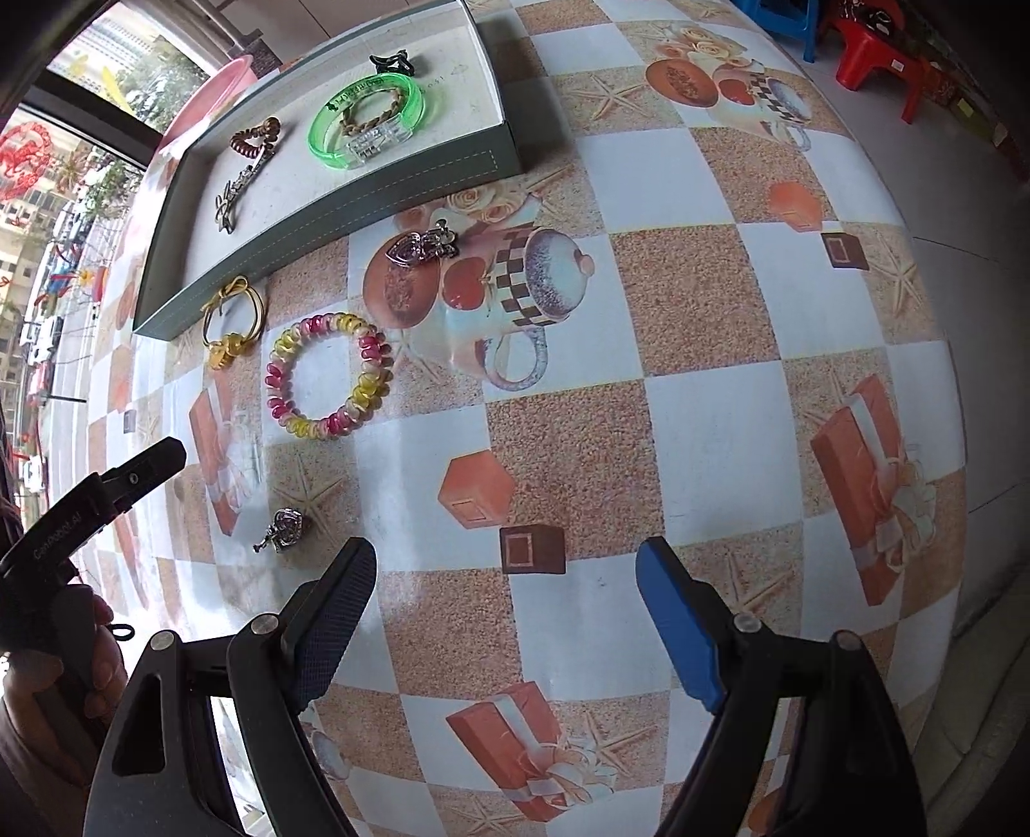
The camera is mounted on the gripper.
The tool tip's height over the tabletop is 2cm.
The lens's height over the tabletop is 15cm.
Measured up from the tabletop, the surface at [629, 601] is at 0cm.
